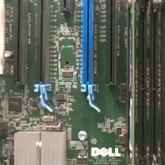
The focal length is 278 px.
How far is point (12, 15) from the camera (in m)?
0.26
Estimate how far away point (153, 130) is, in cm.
24.9
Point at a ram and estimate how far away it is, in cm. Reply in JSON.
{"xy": [130, 77], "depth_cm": 24.9}
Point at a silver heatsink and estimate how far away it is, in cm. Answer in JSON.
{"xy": [39, 153], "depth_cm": 24.3}
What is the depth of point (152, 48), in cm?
25.2
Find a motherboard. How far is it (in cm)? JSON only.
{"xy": [72, 53], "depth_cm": 25.4}
